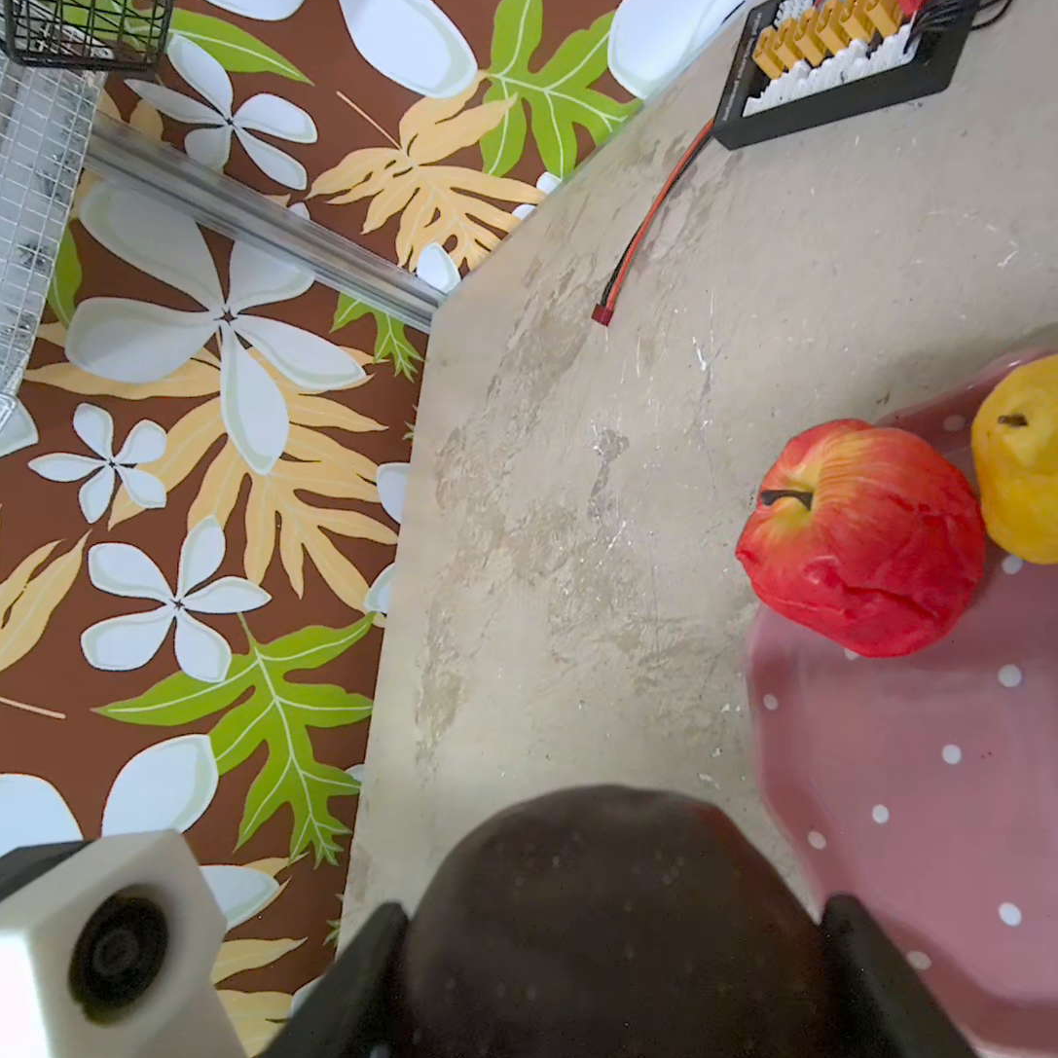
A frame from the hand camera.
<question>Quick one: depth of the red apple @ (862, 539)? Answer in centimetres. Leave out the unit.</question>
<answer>19.1</answer>
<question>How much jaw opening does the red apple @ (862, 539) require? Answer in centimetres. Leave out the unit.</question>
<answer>7.2</answer>
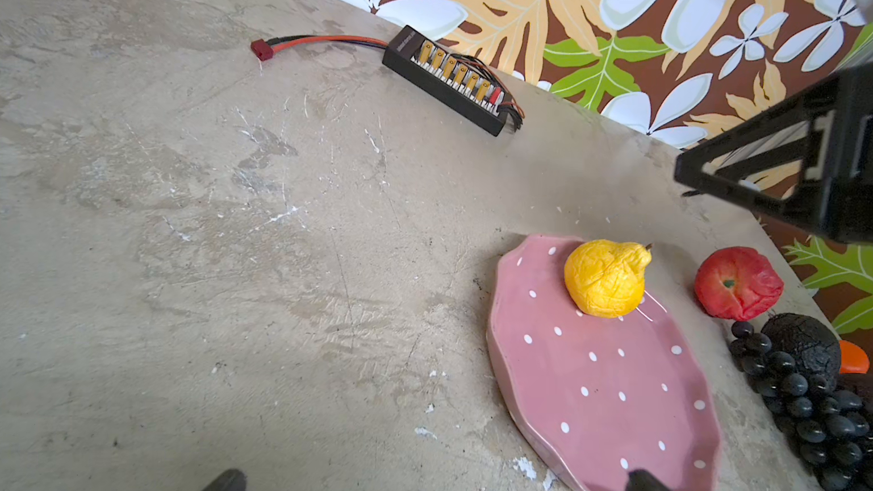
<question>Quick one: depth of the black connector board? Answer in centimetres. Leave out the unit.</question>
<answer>40.3</answer>
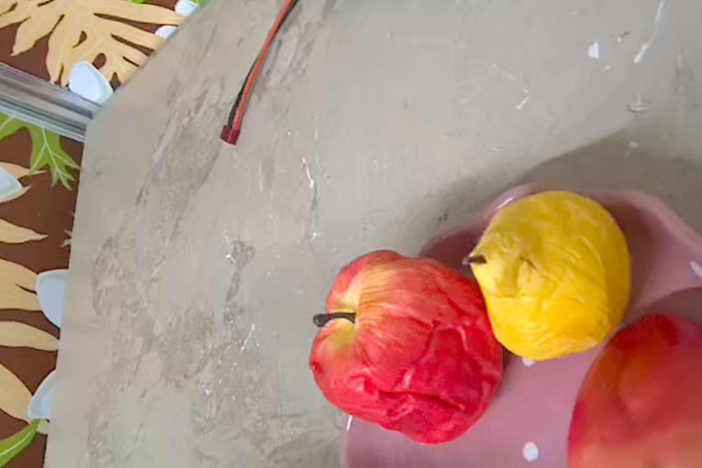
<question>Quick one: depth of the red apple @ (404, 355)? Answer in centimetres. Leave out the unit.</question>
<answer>23.9</answer>
